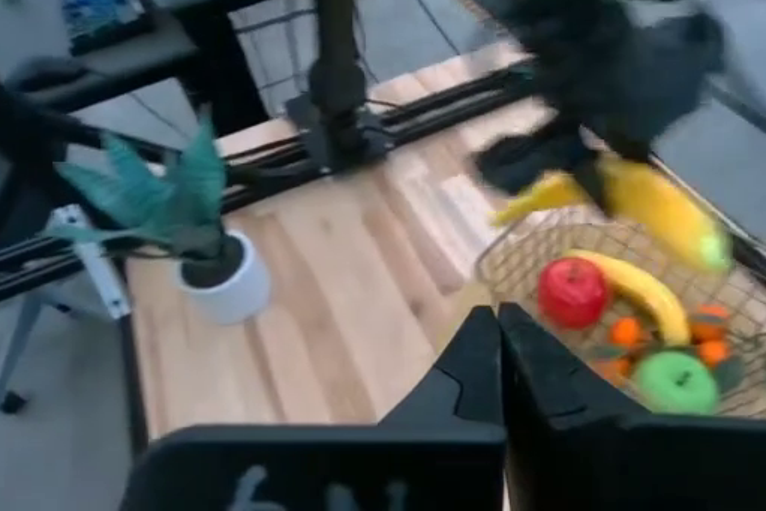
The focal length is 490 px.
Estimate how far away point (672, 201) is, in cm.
31.2
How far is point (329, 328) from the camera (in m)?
0.616
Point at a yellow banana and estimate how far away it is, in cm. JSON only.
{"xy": [631, 279], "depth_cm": 57.5}
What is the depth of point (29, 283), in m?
0.679
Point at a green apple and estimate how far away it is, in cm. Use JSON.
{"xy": [673, 381], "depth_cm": 47.7}
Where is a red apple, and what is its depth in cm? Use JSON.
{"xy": [574, 288], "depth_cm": 54.2}
